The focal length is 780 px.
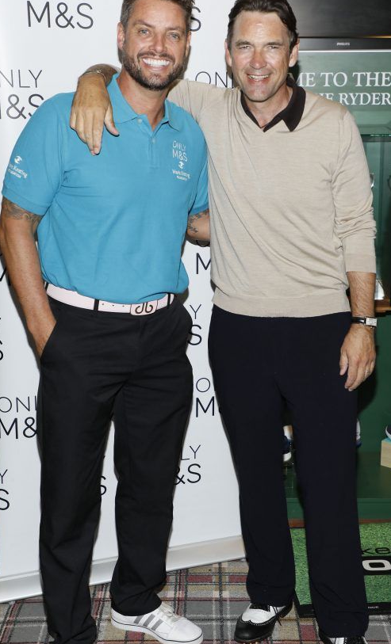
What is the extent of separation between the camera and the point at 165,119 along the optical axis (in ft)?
6.64

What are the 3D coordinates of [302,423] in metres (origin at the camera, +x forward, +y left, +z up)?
(2.10, -0.29, -0.27)

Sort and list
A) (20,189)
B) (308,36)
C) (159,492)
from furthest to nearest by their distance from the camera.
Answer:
(308,36) > (159,492) > (20,189)

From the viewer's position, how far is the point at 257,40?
1.97 m

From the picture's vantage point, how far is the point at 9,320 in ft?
7.96

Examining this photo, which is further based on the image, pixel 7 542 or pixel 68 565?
pixel 7 542

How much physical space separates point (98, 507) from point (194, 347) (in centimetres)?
67

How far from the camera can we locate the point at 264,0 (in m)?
1.95

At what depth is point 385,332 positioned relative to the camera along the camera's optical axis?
3162 mm

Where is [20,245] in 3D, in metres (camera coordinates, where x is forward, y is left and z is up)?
(1.95, 0.43, 0.19)

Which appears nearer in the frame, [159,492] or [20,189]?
[20,189]

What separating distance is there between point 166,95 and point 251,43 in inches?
10.0

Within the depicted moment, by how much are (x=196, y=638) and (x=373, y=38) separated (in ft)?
6.97

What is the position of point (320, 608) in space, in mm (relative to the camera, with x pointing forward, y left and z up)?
(2198, -352, -807)

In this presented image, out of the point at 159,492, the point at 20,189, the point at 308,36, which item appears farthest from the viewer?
the point at 308,36

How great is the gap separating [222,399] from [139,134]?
2.50 ft

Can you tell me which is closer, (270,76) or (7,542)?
(270,76)

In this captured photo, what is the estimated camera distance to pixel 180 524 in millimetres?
2728

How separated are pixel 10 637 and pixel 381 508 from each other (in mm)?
1385

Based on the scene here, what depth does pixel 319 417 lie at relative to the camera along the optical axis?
6.81 feet

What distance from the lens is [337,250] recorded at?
2.09 metres

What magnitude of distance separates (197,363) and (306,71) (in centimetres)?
117

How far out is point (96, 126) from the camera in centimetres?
187
